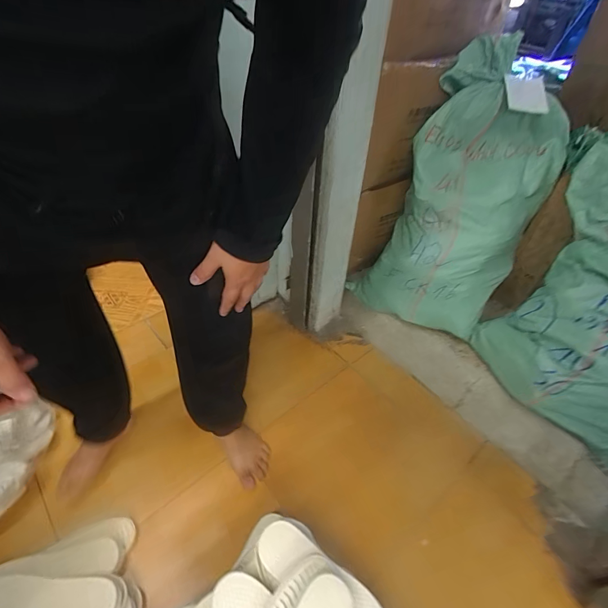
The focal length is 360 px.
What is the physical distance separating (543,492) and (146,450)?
996mm

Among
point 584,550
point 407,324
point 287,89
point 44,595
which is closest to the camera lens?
point 287,89

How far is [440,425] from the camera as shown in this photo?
0.97 metres

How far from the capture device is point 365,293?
1.26m

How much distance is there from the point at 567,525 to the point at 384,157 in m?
1.00

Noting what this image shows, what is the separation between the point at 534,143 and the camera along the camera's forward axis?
2.905ft

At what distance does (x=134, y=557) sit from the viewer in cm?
76.5

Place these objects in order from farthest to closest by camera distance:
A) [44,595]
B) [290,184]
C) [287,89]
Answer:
[44,595] > [290,184] > [287,89]

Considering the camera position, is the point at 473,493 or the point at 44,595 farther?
the point at 473,493

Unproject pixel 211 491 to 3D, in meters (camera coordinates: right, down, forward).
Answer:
(-0.224, 0.452, 0.869)

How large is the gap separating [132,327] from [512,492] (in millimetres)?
1133

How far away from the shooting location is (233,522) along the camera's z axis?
81.8 cm

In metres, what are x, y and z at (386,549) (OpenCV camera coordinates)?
(0.172, 0.510, 0.749)

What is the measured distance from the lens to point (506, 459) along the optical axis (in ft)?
3.05

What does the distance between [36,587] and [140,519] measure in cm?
21.8

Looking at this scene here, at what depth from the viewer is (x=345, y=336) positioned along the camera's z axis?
1.15 meters

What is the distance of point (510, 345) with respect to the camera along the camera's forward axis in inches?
40.68

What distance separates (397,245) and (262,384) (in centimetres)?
59.0

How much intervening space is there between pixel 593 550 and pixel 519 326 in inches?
20.94

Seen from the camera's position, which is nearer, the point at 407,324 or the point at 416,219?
the point at 416,219

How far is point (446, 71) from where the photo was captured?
86.9cm

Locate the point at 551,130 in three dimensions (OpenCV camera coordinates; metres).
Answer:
(0.605, -0.423, 0.878)

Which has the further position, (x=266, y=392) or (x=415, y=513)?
(x=266, y=392)
